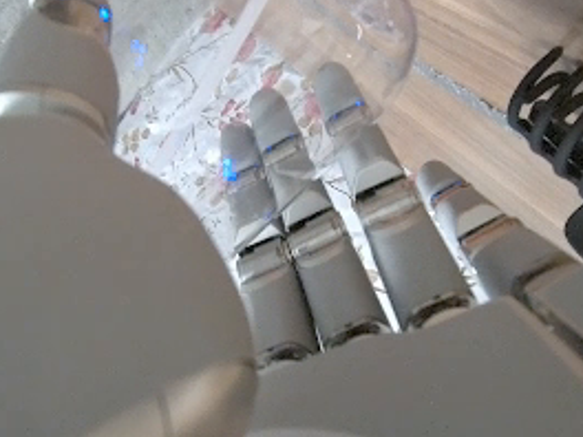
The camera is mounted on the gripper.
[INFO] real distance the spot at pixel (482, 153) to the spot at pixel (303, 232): 26.6 centimetres.
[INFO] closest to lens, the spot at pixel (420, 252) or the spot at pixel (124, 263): The spot at pixel (124, 263).
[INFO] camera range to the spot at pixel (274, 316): 11.3 centimetres.
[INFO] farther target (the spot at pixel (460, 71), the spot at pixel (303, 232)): The spot at pixel (460, 71).
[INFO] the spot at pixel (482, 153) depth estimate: 35.2 centimetres.
